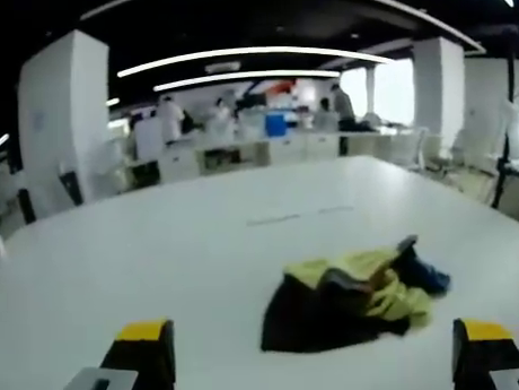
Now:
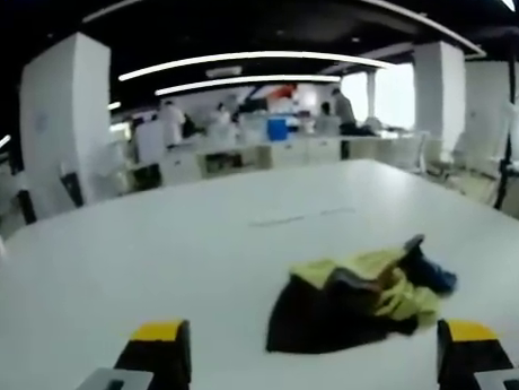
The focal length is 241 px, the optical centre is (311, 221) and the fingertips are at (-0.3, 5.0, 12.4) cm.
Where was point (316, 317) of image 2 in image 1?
[309, 317]
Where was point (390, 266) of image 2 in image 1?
[383, 267]
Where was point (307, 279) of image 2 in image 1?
[301, 279]
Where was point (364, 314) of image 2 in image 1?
[356, 315]
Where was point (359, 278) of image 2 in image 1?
[351, 279]
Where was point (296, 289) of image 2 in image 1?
[290, 289]
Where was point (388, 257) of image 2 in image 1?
[381, 257]
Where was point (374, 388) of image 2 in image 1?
[365, 387]
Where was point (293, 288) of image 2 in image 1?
[287, 288]
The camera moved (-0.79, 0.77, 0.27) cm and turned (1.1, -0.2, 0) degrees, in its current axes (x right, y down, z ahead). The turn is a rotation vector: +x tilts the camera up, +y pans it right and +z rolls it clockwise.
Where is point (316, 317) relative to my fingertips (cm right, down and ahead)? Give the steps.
Same point in image 1: (309, 317)
Lens distortion: small
With the camera's turn undone = (309, 317) rotated by (-1.1, 0.2, 0) degrees = (310, 322)
Shift in x = 310 − 316 = -6 px, too small to triangulate
Depth by eye ≈ 31.0 cm
Right of the camera ≈ 0.7 cm
Down from the camera ≈ 13.0 cm
Offset = (right, down, depth) − fingertips = (0.7, 13.0, 31.0) − (-0.3, 5.0, 12.4) = (1.0, 8.0, 18.6) cm
Between the fingers? no
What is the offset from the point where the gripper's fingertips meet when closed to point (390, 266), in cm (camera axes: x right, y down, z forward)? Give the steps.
Same point in image 1: (383, 267)
Lens distortion: small
With the camera's turn undone = (383, 267) rotated by (-1.1, 0.2, 0) degrees = (384, 272)
Shift in x = 384 − 390 = -6 px, too small to triangulate
Depth by eye ≈ 33.7 cm
Right of the camera ≈ 11.7 cm
Down from the camera ≈ 6.6 cm
Offset = (right, down, depth) − fingertips = (11.7, 6.6, 33.7) − (-0.3, 5.0, 12.4) = (12.0, 1.6, 21.3) cm
Between the fingers? no
